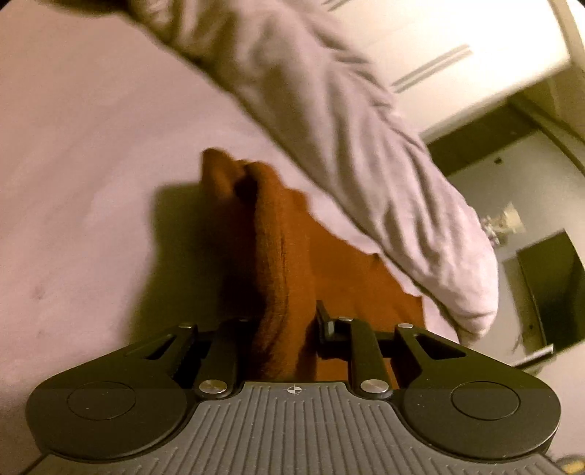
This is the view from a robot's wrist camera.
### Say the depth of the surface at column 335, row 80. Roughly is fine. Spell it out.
Thirty-four centimetres.

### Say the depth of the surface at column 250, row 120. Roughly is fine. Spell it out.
Thirty-three centimetres.

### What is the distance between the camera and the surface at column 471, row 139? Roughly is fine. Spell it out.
Two hundred ninety-one centimetres.

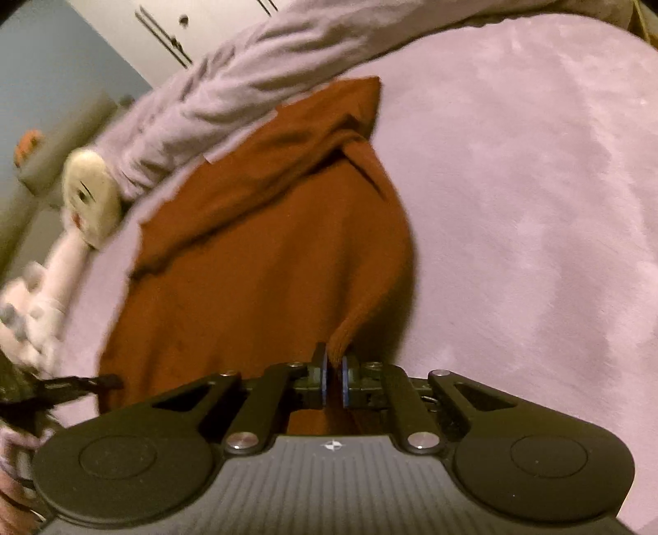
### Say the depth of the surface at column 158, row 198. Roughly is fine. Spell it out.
Sixty-one centimetres.

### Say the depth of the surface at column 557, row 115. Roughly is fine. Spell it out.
Eighteen centimetres.

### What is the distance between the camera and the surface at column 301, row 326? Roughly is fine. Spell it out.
Nineteen centimetres.

